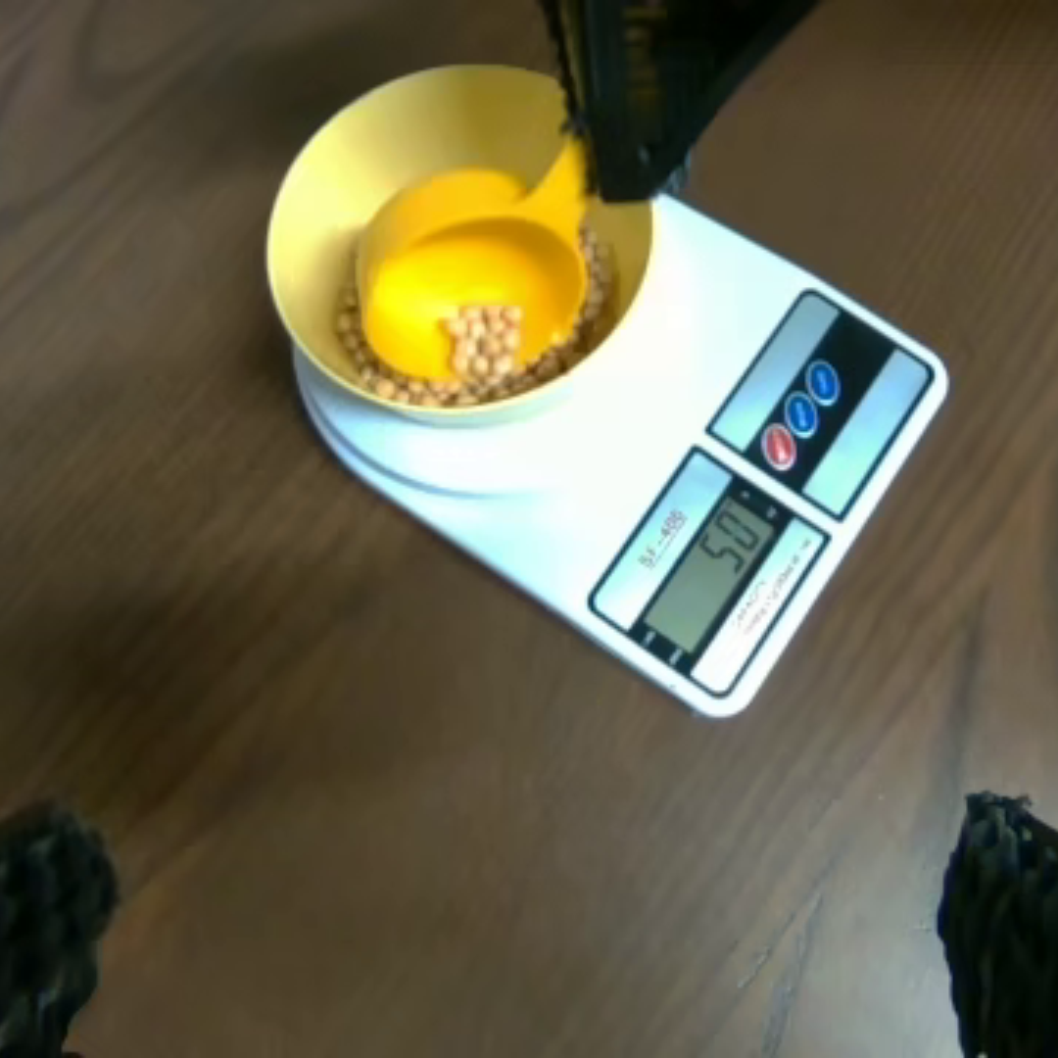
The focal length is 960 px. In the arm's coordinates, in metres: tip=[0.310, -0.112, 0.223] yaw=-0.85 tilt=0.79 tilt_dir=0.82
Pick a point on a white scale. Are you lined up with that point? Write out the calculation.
White scale: at (665, 504)
Where the gripper would land, going straight down: (597, 861)
Error right in the image ≈ 0.025 m
Error up in the image ≈ 0.114 m
Image right, in the arm's axes = (cos(yaw), sin(yaw)) = (cos(-0.85), sin(-0.85)) = (0.660, -0.751)
Image up, in the arm's axes = (-sin(yaw), cos(yaw)) = (0.751, 0.660)
Move = error right × image right + error up × image up = 0.025 × (0.660, -0.751) + 0.114 × (0.751, 0.660) = (0.102, 0.056) m
Target = tip + move = (0.310, -0.112) + (0.102, 0.056) = (0.412, -0.056) m
Length of the move = √(0.102² + 0.056²) = 0.116 m
Lined up (within 0.02 m)? 0.116 ≥ 0.02, so no
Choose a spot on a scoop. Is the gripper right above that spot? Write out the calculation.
Scoop: at (471, 245)
Where the gripper would land, going straight down: (597, 861)
Error right in the image ≈ -0.028 m
Error up in the image ≈ 0.159 m
Image right, in the arm's axes = (cos(yaw), sin(yaw)) = (cos(-0.85), sin(-0.85)) = (0.660, -0.751)
Image up, in the arm's axes = (-sin(yaw), cos(yaw)) = (0.751, 0.660)
Move = error right × image right + error up × image up = -0.028 × (0.660, -0.751) + 0.159 × (0.751, 0.660) = (0.101, 0.126) m
Target = tip + move = (0.310, -0.112) + (0.101, 0.126) = (0.411, 0.014) m
Length of the move = √(0.101² + 0.126²) = 0.161 m
Lined up (within 0.02 m)? 0.161 ≥ 0.02, so no
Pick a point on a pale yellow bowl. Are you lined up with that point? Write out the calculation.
Pale yellow bowl: at (462, 116)
Where the gripper would land, going straight down: (597, 861)
Error right in the image ≈ -0.039 m
Error up in the image ≈ 0.233 m
Image right, in the arm's axes = (cos(yaw), sin(yaw)) = (cos(-0.85), sin(-0.85)) = (0.660, -0.751)
Image up, in the arm's axes = (-sin(yaw), cos(yaw)) = (0.751, 0.660)
Move = error right × image right + error up × image up = -0.039 × (0.660, -0.751) + 0.233 × (0.751, 0.660) = (0.149, 0.183) m
Target = tip + move = (0.310, -0.112) + (0.149, 0.183) = (0.459, 0.071) m
Length of the move = √(0.149² + 0.183²) = 0.236 m
Lined up (within 0.02 m)? 0.236 ≥ 0.02, so no
